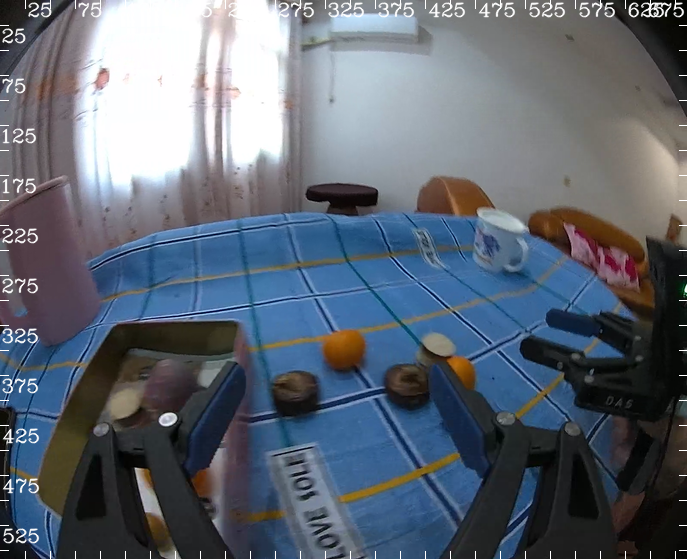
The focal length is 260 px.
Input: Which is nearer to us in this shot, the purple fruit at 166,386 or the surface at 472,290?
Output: purple fruit at 166,386
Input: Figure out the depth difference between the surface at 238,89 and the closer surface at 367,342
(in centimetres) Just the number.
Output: 94.8
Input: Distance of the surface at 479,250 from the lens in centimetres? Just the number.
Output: 42.9
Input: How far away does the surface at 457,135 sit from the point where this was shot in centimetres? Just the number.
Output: 193.9
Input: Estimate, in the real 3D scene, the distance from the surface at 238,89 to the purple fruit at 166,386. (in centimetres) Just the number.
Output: 180.6
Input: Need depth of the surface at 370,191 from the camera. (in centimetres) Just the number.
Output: 202.9
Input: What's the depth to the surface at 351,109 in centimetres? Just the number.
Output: 203.6
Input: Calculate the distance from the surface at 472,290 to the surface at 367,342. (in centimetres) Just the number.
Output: 20.2
